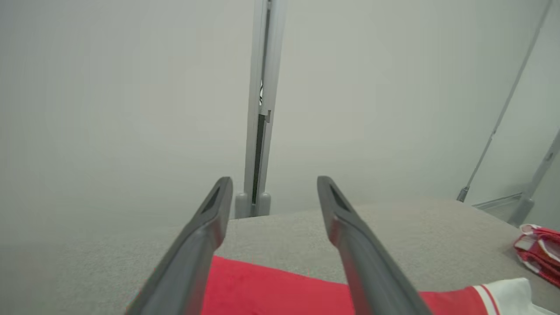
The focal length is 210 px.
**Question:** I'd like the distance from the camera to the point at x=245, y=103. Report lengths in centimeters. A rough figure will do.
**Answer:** The point at x=245, y=103 sits about 58 centimeters away.

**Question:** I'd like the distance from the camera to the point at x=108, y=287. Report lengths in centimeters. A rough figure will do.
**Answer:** Maybe 22 centimeters.

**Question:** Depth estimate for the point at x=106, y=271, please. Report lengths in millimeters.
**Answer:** It's 242 millimeters away.

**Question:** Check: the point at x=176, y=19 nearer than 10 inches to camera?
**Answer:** no

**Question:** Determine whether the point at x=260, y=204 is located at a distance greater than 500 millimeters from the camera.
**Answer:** yes

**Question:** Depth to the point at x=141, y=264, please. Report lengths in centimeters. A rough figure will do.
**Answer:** About 26 centimeters.

